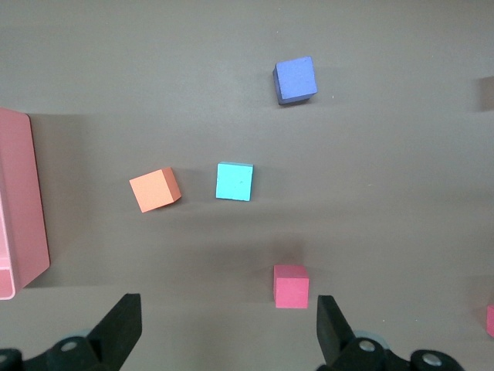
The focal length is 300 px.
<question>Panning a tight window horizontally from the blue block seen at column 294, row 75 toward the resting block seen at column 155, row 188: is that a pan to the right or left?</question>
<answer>Left.</answer>
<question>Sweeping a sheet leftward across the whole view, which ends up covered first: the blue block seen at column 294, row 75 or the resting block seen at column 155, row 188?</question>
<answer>The blue block.</answer>
